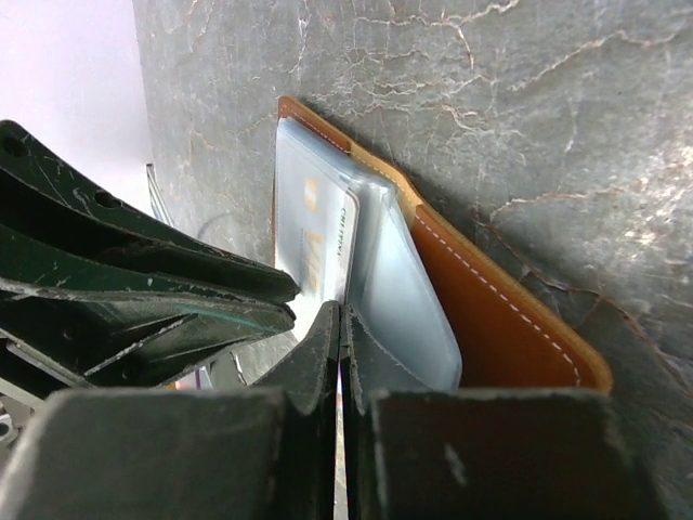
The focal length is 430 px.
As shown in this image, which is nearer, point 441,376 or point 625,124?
point 625,124

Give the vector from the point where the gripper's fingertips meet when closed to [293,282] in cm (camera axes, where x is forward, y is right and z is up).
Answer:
(2.9, -1.9, 0.9)

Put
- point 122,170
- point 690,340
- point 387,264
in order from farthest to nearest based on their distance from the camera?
point 122,170
point 387,264
point 690,340

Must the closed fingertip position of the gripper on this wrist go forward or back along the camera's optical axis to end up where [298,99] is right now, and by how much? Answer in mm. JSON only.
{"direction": "forward", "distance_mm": 27}

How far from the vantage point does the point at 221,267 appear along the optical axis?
166 millimetres

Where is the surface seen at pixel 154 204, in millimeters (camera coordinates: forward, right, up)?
(707, -319, 96)

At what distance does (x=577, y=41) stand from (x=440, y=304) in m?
0.067

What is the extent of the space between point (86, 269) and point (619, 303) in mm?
151

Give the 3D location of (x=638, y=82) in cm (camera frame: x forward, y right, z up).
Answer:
(6.9, 4.8, 2.9)

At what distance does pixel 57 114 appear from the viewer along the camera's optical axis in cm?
60.5

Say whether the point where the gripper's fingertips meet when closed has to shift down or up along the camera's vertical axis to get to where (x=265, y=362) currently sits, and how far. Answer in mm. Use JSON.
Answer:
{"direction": "down", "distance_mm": 53}

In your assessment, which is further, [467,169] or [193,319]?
[193,319]

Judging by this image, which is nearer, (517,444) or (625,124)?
(517,444)

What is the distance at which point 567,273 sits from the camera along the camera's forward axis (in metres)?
0.086

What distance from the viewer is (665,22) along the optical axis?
6.4 cm

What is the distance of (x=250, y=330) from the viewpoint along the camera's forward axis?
166 mm

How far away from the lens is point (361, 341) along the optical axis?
0.105m

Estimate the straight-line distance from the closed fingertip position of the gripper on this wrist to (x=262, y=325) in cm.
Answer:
3.3

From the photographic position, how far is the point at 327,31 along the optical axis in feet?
0.481

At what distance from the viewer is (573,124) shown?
0.260 ft

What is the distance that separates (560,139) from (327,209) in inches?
3.02

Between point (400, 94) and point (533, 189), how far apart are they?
0.051 metres

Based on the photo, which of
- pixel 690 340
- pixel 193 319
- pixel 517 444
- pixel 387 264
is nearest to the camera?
pixel 517 444

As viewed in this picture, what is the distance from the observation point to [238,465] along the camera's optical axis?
31 mm

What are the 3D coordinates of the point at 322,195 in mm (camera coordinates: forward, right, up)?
(143, -8, 22)

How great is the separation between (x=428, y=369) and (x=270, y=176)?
14.2cm

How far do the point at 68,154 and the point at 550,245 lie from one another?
2.430 feet
